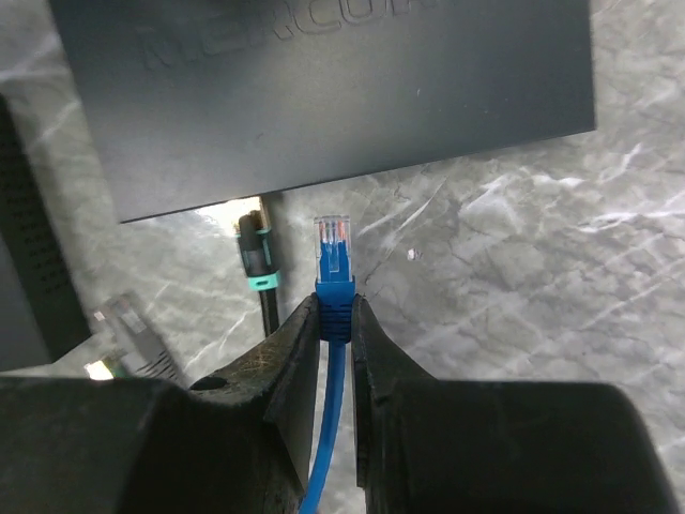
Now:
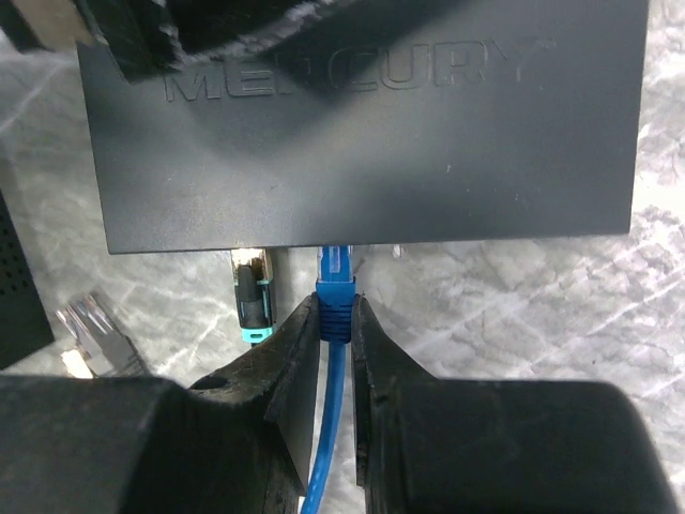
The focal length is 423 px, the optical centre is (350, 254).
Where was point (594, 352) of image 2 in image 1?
[584, 345]
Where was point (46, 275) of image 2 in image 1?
[84, 274]
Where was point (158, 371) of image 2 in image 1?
[188, 362]
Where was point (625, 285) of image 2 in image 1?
[614, 286]
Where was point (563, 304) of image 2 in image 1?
[558, 303]
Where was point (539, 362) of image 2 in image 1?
[536, 353]
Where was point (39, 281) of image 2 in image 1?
[77, 279]
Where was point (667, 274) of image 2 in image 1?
[651, 276]
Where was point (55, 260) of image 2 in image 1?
[93, 261]
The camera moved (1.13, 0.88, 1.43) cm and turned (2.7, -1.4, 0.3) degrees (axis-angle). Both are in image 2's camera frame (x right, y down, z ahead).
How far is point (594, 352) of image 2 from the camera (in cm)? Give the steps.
In image 1: (584, 345)
Lens distortion: small
With the camera's turn undone = (584, 345) rotated by (-2.7, 1.4, -0.3) degrees = (601, 366)
Disparity in y = 366 - 352 = 14 px
Pixels from centre = 366 - 254 = 112 px
Depth = (focal length * move down - pixels from centre * move ahead) / disparity = (423 * 0.88 - 112 * 1.43) / 14 = (372.24 - 160.16) / 14 = 212.08 / 14 = 15.1 cm
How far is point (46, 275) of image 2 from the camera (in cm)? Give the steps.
In image 1: (84, 274)
Lens distortion: small
With the camera's turn undone = (84, 274) rotated by (-2.7, 1.4, -0.3) degrees = (97, 295)
Disparity in x = 97 - 46 = 51 px
Pixels from centre = 97 - 350 = -253 px
Depth = (focal length * move right - pixels from centre * move ahead) / disparity = (423 * 1.13 - (-253) * 1.43) / 51 = (477.99 - (-361.79)) / 51 = 839.78 / 51 = 16.5 cm
